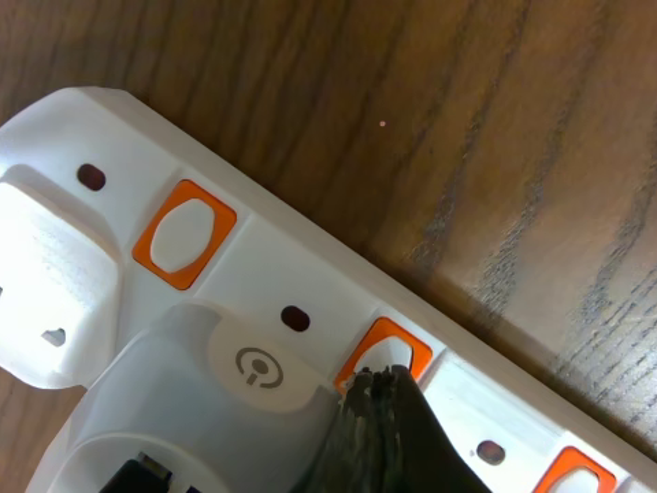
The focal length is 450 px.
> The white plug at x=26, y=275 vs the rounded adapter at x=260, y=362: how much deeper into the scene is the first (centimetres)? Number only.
2.0
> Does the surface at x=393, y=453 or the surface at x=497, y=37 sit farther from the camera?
surface at x=497, y=37
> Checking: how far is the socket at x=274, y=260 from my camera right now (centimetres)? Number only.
10.1
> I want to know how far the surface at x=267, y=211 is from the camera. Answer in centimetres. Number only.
10.5
